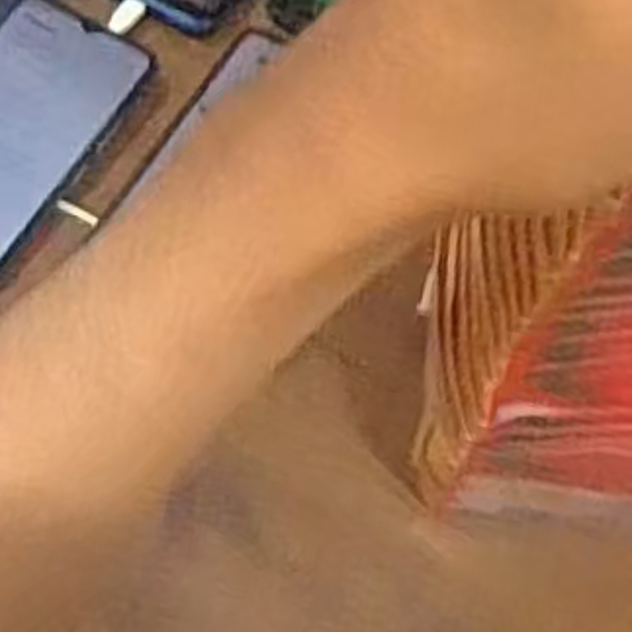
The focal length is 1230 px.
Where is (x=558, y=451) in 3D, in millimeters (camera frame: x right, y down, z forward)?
(75, 41, 393)

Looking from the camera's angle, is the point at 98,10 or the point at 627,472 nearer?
the point at 627,472

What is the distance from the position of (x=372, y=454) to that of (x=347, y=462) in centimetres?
1.1

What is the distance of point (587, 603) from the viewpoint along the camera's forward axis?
46.5 cm

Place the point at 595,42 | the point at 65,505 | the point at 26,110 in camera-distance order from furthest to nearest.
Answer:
the point at 26,110 → the point at 65,505 → the point at 595,42

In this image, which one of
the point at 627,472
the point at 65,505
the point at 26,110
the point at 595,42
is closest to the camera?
the point at 595,42

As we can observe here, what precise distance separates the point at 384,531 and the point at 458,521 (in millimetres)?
28

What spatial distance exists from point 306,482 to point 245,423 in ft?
0.11

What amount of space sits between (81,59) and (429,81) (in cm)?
35.8

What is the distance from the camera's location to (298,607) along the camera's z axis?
462mm

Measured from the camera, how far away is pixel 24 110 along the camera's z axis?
51.9cm

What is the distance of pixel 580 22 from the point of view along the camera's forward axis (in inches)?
7.59

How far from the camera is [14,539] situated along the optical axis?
234 millimetres

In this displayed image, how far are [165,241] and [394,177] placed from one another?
0.04 metres

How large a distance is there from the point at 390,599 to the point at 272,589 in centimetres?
4.3

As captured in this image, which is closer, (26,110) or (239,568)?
(239,568)

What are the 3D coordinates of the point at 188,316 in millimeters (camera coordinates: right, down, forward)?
(-23, 0, 218)

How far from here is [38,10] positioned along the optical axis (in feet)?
1.78

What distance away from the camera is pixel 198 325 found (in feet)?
0.72

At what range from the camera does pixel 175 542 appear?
46.0cm

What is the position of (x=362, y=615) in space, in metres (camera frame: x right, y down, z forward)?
(0.017, 0.109, 0.463)

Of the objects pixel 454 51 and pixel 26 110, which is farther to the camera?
pixel 26 110

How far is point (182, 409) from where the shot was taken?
0.763ft
